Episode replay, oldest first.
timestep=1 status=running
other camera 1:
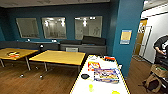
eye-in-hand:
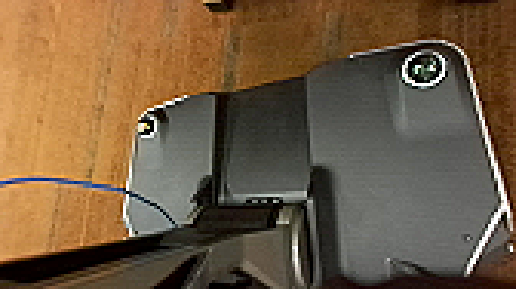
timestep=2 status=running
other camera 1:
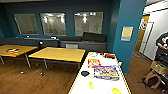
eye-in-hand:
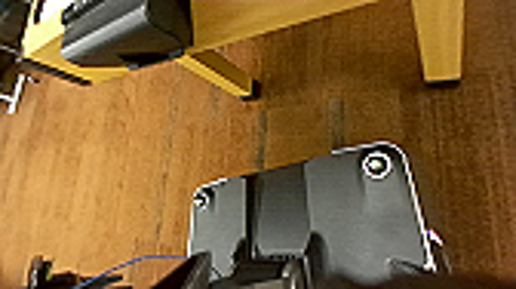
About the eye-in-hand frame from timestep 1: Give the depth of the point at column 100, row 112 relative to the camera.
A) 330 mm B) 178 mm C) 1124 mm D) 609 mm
C
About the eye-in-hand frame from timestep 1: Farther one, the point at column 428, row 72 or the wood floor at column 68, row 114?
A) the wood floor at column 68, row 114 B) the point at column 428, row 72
A
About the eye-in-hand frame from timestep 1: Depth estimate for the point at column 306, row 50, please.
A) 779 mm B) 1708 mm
A
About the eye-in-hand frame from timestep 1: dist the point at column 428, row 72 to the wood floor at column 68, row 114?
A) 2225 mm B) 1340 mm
B
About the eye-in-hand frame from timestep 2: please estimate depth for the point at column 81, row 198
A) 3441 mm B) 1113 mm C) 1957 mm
C
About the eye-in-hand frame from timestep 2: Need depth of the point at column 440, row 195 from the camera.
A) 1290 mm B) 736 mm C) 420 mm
B
